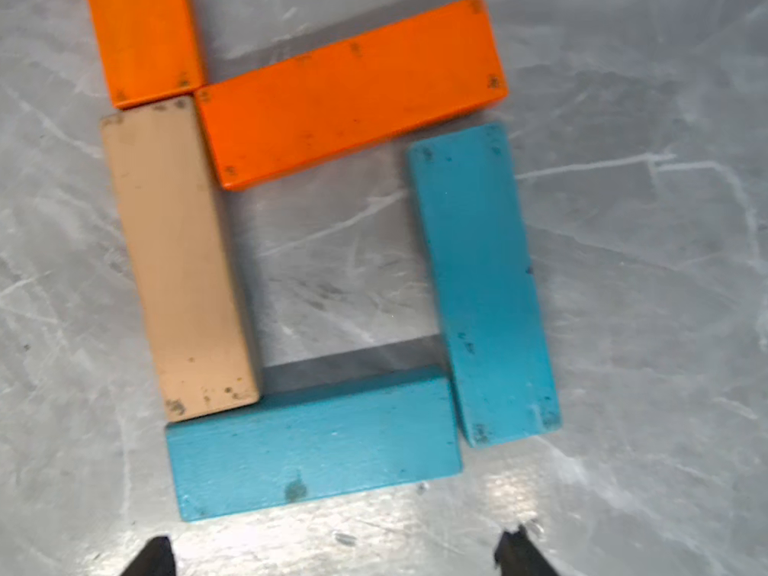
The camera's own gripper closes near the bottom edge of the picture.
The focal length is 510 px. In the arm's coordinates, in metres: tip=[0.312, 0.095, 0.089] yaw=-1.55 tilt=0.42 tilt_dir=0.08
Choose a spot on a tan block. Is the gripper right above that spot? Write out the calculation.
Tan block: at (174, 220)
Going straight down, the gripper lands at: (348, 438)
Offset right in the picture ≈ -0.053 m
Offset up in the picture ≈ 0.062 m
Picture right, in the arm's axes = (cos(yaw), sin(yaw)) = (cos(-1.55), sin(-1.55)) = (0.021, -1.000)
Picture up, in the arm's axes = (-sin(yaw), cos(yaw)) = (1.000, 0.021)
Move = offset right · picture right + offset up · picture up = -0.053 · (0.021, -1.000) + 0.062 · (1.000, 0.021) = (0.061, 0.054) m
New position = tip + move = (0.312, 0.095) + (0.061, 0.054) = (0.373, 0.149) m
Length of the move = √(0.061² + 0.054²) = 0.081 m
Lined up (within 0.02 m)? 0.081 ≥ 0.02, so no
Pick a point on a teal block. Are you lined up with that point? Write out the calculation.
Teal block: at (332, 440)
Going straight down, the gripper lands at: (348, 438)
Offset right in the picture ≈ -0.005 m
Offset up in the picture ≈ -0.001 m
Picture right, in the arm's axes = (cos(yaw), sin(yaw)) = (cos(-1.55), sin(-1.55)) = (0.021, -1.000)
Picture up, in the arm's axes = (-sin(yaw), cos(yaw)) = (1.000, 0.021)
Move = offset right · picture right + offset up · picture up = -0.005 · (0.021, -1.000) + (-0.001) · (1.000, 0.021) = (-0.001, 0.005) m
New position = tip + move = (0.312, 0.095) + (-0.001, 0.005) = (0.311, 0.100) m
Length of the move = √((-0.001)² + 0.005²) = 0.005 m
Lined up (within 0.02 m)? 0.005 < 0.02, so yes
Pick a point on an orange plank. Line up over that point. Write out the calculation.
Orange plank: at (418, 71)
Going straight down, the gripper lands at: (348, 438)
Offset right in the picture ≈ 0.021 m
Offset up in the picture ≈ 0.104 m
Picture right, in the arm's axes = (cos(yaw), sin(yaw)) = (cos(-1.55), sin(-1.55)) = (0.021, -1.000)
Picture up, in the arm's axes = (-sin(yaw), cos(yaw)) = (1.000, 0.021)
Move = offset right · picture right + offset up · picture up = 0.021 · (0.021, -1.000) + 0.104 · (1.000, 0.021) = (0.104, -0.019) m
New position = tip + move = (0.312, 0.095) + (0.104, -0.019) = (0.416, 0.076) m
Length of the move = √(0.104² + (-0.019)²) = 0.106 m
Lined up before the move (within 0.02 m)? 0.106 ≥ 0.02, so no
